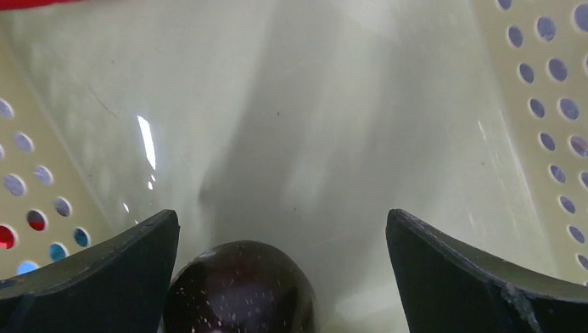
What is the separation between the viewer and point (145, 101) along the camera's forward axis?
0.531 feet

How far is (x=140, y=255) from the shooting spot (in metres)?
0.107

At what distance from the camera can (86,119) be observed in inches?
6.40

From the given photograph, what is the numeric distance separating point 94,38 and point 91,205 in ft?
0.241

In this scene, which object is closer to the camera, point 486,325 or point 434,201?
point 486,325

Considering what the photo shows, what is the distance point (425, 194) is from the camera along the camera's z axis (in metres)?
0.174

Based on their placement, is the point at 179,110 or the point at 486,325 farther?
the point at 179,110

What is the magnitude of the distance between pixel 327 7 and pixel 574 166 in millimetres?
120

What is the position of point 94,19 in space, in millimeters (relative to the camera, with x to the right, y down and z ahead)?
(-85, -62, 155)

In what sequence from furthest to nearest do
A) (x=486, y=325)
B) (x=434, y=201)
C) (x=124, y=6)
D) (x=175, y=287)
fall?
(x=434, y=201) → (x=124, y=6) → (x=175, y=287) → (x=486, y=325)

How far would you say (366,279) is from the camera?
0.182 metres

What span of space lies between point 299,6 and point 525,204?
0.140m

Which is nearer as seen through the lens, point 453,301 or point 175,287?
point 453,301

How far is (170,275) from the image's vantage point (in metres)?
0.133

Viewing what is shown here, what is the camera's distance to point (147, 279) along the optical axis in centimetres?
11.2

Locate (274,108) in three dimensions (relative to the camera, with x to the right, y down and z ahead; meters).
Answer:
(-0.009, -0.026, 0.164)

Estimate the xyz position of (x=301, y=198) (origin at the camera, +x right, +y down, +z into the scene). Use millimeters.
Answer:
(4, 15, 173)

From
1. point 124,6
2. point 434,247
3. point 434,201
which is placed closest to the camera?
point 434,247

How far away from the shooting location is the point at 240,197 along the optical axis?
0.172m

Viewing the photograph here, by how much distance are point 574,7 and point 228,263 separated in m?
0.144

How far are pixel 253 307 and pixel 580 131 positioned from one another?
5.38 inches

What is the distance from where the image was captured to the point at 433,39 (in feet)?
0.529

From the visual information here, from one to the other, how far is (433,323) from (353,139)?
0.087m
